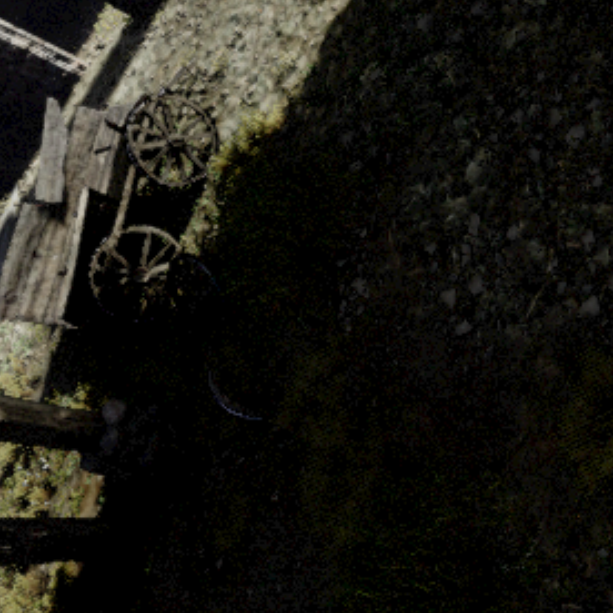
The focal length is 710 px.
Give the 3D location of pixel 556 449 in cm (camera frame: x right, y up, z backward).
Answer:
(174, -98, -493)

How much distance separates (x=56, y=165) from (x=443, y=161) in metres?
6.11

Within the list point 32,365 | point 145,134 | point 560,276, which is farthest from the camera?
point 32,365

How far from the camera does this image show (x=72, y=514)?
966 cm

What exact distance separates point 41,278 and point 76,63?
5834 mm

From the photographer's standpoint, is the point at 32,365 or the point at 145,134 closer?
the point at 145,134

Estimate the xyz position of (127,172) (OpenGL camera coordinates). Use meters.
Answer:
(-2.20, 1.77, -9.50)

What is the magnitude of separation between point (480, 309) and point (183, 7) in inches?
354

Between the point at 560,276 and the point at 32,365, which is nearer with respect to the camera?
the point at 560,276

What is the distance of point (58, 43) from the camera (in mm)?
15681

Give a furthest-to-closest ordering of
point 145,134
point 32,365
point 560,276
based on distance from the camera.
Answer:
1. point 32,365
2. point 145,134
3. point 560,276

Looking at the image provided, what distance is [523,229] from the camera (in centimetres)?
560

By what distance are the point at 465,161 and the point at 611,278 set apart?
1.99 metres

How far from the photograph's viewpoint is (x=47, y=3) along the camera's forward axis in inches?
648

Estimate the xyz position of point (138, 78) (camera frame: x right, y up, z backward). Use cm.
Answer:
(-280, 394, -1246)

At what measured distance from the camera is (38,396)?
37.5ft

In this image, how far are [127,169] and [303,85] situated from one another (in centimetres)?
250

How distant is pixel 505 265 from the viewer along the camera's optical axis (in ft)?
18.6

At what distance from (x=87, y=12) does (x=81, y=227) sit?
333 inches

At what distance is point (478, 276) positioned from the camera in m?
5.83

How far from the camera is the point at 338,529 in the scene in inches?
236

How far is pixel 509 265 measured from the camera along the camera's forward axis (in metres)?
5.62
